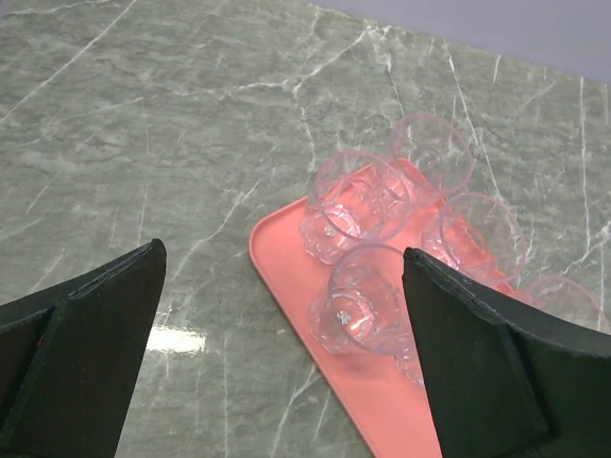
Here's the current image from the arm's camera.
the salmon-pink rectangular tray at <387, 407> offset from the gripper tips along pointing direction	1.4 cm.
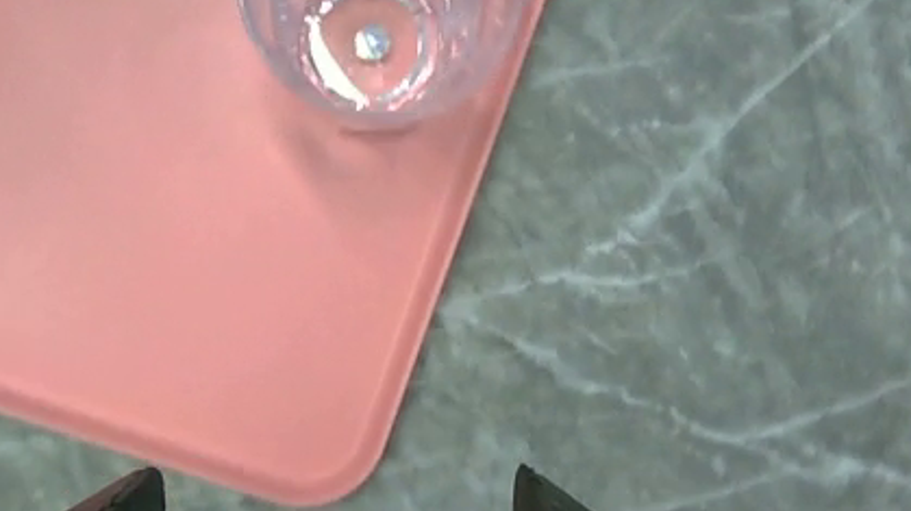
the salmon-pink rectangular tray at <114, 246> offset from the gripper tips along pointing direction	17.5 cm.
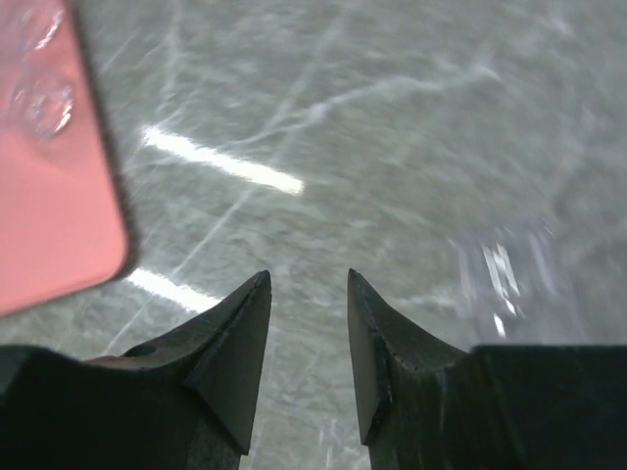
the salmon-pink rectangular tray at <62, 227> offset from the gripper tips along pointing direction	15.0 cm.
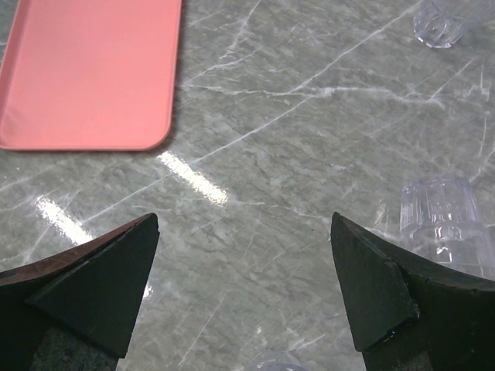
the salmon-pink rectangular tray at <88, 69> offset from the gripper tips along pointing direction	28.3 cm.
